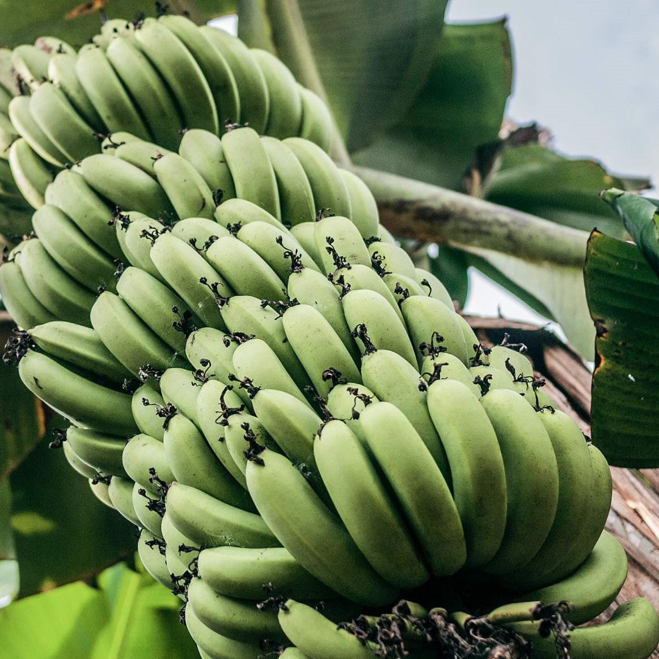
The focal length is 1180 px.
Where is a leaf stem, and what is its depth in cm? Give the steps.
Pixel: (469, 222)
Edges: (352, 169), (583, 254)
Apparent span = √((583 − 352)² + (254 − 169)²) = 246 px
True span ≈ 27.7 cm
Depth = focal length × true span ÷ apparent span = 1180 × 27.7 ÷ 246 = 132.9 cm
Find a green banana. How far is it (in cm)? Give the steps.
Pixel: (471, 468)
Edges: (451, 380), (491, 558)
Apparent span = √((491 − 451)² + (558 − 380)²) = 182 px
True span ≈ 12.5 cm
Depth = focal length × true span ÷ apparent span = 1180 × 12.5 ÷ 182 = 81.0 cm
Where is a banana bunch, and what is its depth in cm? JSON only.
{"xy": [118, 101], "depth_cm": 107.8}
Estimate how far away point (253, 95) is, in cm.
113.6
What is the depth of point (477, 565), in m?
0.829
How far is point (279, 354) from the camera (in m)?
0.890
